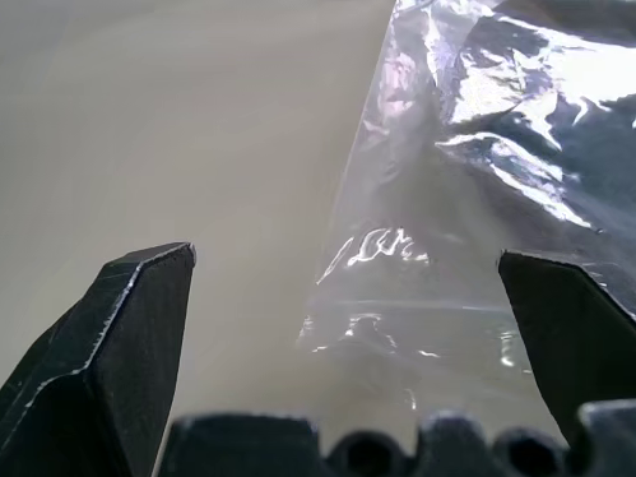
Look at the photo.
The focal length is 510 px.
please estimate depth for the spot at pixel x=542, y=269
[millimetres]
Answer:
85 mm, roughly.
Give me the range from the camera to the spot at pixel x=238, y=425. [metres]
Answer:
0.052 m from the camera.
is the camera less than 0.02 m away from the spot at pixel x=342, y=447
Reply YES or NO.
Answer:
NO
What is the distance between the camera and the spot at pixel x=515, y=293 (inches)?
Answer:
About 3.8 in.
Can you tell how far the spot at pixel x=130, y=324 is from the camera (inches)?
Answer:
Maybe 2.7 in.
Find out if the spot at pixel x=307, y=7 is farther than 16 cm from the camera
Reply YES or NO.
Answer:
YES
